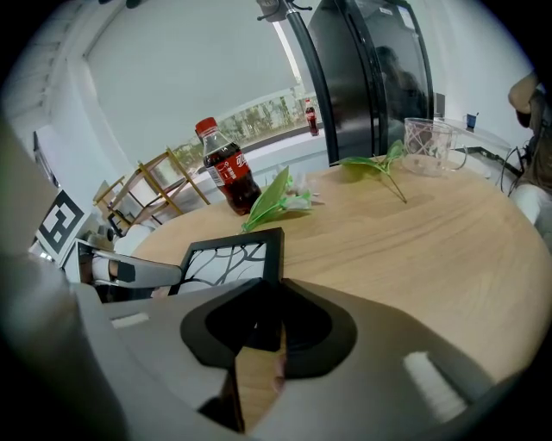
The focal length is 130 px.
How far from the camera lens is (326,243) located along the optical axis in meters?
0.133

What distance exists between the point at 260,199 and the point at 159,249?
28.9cm

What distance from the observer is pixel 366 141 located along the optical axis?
16.69 inches

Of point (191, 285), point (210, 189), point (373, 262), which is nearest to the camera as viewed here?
point (373, 262)

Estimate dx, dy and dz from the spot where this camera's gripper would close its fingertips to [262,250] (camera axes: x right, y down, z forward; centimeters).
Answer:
(-0.4, -1.8, 2.3)

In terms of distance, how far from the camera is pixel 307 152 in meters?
0.753

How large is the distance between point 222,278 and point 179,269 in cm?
6.3

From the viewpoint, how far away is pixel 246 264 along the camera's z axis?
4.95 inches

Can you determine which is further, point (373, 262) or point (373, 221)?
point (373, 221)

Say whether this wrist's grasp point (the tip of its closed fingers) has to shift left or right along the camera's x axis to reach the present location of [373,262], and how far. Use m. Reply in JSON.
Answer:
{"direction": "right", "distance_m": 0.100}

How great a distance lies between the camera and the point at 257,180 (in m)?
0.888

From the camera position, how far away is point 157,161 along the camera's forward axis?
538 mm

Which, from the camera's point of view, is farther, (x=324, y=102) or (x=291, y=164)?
(x=291, y=164)

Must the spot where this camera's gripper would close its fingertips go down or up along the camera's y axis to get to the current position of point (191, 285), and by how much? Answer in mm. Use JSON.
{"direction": "down", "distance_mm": 28}

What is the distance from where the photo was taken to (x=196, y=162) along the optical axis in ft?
3.557

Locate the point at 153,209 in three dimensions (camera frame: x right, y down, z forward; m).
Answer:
(-0.708, -0.033, 0.609)

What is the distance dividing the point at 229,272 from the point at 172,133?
48.35 inches

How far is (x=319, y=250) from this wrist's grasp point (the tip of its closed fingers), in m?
0.063

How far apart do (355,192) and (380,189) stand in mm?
38

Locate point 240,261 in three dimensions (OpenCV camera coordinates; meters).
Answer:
(-0.034, 0.048, 0.130)

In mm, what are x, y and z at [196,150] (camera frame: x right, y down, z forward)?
(-694, -588, 1008)

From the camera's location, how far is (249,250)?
134 mm

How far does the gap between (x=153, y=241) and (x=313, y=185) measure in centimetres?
44.7

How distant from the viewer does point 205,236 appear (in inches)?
8.66

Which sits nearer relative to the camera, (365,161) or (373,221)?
(373,221)

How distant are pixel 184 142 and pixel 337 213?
128.7 cm

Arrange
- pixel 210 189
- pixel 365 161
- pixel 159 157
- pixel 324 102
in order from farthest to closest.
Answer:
1. pixel 210 189
2. pixel 159 157
3. pixel 324 102
4. pixel 365 161
